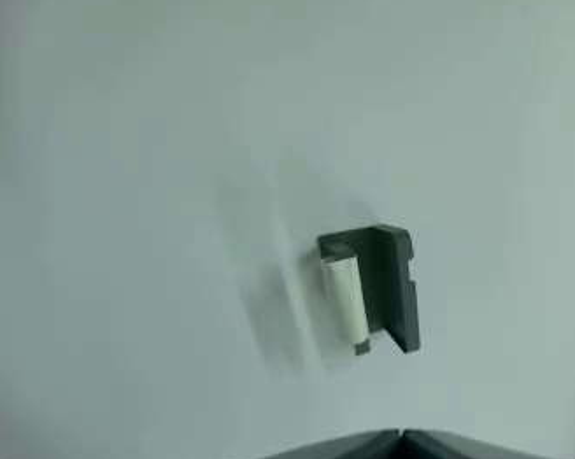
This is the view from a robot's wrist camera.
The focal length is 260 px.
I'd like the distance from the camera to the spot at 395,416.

About 36.5 cm.

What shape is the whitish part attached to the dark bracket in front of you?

It is roughly a cylinder.

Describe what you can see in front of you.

A dark grey bracket-like object with a whitish piece attached to it sits against a plain, pale grey-green surface. Soft shadows or reflections show on the surface to its left. Part of my dark gripper is visible at the bottom edge, and nothing else is around.

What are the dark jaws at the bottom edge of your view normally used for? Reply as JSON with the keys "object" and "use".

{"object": "gripper jaws", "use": "grasping and holding objects"}

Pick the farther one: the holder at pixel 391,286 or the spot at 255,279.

The spot at 255,279.

